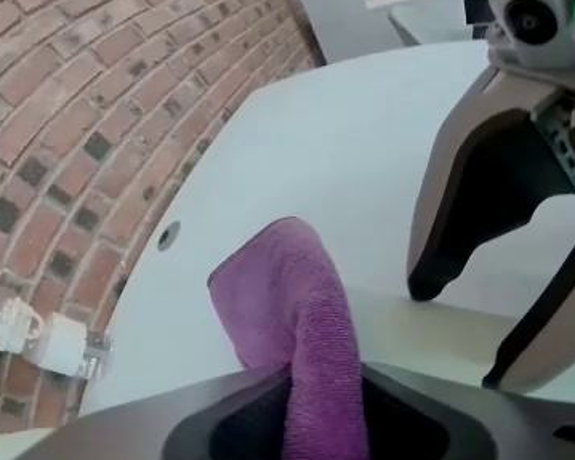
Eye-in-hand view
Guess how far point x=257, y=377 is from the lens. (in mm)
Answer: approximately 85 millimetres
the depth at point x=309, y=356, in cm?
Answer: approximately 8.8 centimetres
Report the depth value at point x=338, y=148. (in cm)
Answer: approximately 31.5 centimetres
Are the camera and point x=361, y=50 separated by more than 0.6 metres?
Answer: yep
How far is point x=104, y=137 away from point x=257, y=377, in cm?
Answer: approximately 49.1 centimetres
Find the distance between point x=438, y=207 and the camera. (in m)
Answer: approximately 0.097 metres
